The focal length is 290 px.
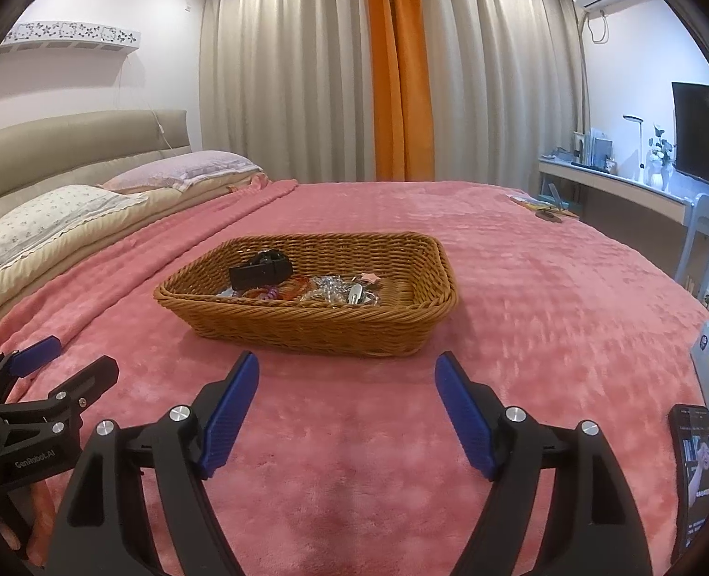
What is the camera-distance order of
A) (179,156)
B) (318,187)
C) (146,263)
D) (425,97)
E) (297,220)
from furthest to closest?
(425,97)
(318,187)
(179,156)
(297,220)
(146,263)

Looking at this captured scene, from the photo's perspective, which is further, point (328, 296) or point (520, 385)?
point (328, 296)

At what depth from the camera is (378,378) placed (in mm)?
214

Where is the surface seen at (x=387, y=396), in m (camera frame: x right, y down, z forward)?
(0.025, 0.079, 0.197)

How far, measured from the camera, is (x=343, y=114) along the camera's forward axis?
1689mm

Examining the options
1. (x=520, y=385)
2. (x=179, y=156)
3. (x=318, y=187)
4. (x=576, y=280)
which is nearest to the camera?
(x=520, y=385)

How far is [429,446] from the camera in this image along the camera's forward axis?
15.6 cm

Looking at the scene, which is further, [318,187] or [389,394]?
[318,187]

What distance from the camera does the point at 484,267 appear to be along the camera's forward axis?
385 millimetres

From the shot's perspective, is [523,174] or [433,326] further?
[523,174]

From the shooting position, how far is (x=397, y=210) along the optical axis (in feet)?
2.388

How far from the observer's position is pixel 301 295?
0.970 ft

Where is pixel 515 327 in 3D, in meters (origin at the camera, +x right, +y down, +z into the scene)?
(0.164, 0.040, 0.256)

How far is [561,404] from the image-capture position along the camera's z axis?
162mm

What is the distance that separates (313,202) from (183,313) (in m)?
0.710

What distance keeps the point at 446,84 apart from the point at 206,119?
1.858 m

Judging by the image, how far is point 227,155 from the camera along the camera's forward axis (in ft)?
3.816

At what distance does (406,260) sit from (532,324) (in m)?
0.169

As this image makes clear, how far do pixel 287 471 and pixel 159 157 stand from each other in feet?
5.601

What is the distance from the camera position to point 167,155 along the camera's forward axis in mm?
1251

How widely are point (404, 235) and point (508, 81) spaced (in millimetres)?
2091

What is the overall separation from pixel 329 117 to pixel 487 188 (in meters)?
1.203

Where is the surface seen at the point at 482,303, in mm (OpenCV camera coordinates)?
(145, 18, 299)
